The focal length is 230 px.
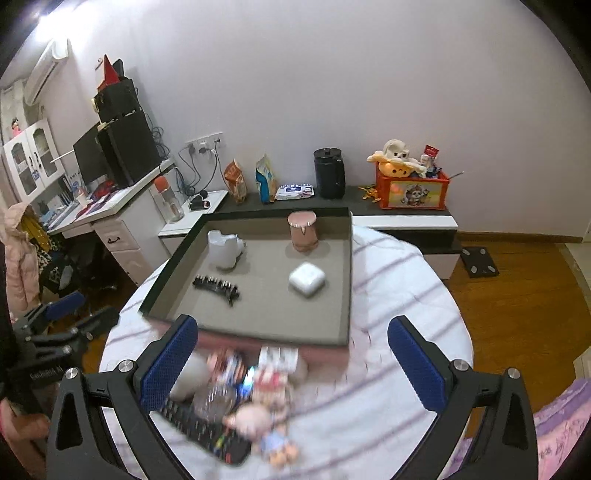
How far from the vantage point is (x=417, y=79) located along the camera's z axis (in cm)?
69.4

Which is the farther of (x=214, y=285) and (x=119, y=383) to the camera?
(x=214, y=285)

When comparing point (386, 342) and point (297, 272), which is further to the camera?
point (297, 272)

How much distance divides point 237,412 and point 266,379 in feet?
0.17

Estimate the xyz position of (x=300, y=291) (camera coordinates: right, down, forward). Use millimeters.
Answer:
(13, 52, 307)

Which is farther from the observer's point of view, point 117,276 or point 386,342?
point 117,276

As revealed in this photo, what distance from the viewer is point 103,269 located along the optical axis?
142.7 cm

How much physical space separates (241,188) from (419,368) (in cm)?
120.2

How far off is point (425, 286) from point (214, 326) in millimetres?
300

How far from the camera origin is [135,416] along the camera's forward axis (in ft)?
0.13

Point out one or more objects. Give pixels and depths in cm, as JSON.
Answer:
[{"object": "low dark shelf", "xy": [399, 212], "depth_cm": 91.4}, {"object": "small doll", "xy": [264, 425], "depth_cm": 17.1}]

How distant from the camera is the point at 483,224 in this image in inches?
44.03

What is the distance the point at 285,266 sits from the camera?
0.35 m

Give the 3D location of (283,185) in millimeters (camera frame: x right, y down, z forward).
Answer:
(-41, -362, 1196)

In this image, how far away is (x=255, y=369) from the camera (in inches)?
7.93

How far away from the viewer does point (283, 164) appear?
1.12 meters

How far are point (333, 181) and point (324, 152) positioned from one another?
14.5cm

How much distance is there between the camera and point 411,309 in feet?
0.85
